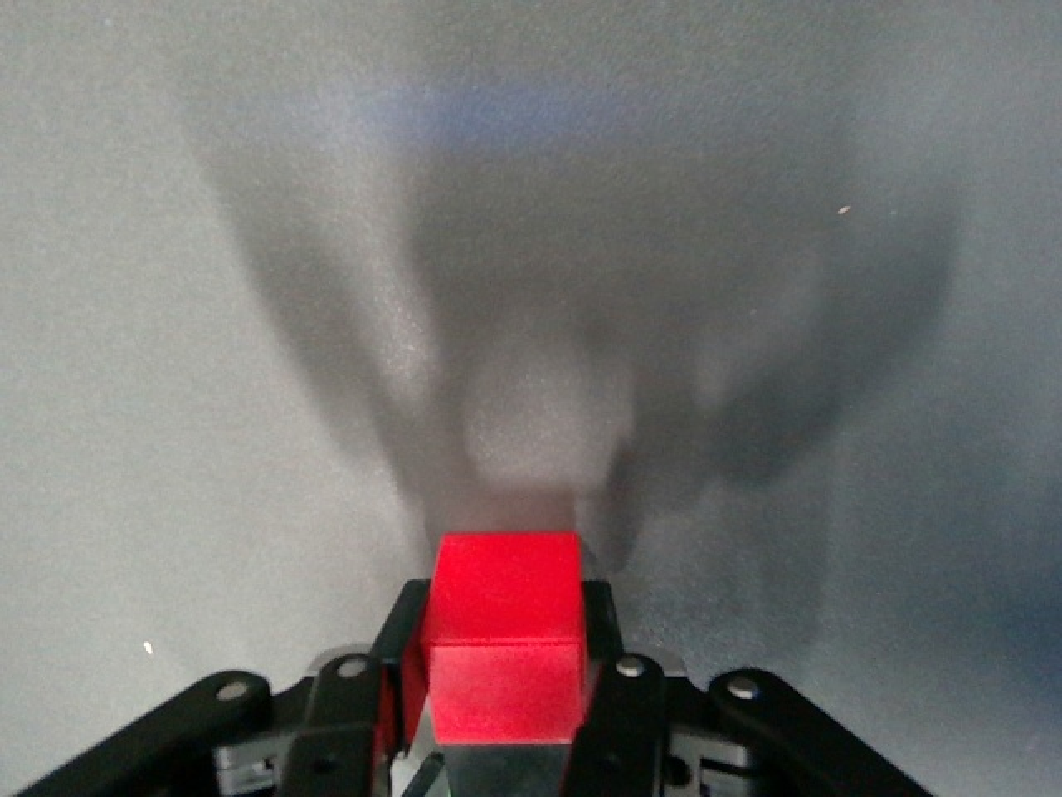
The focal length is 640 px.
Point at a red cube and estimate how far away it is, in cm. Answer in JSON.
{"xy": [501, 638], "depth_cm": 12.8}
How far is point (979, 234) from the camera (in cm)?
12.1
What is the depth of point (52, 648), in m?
0.188
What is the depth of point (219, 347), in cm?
13.8
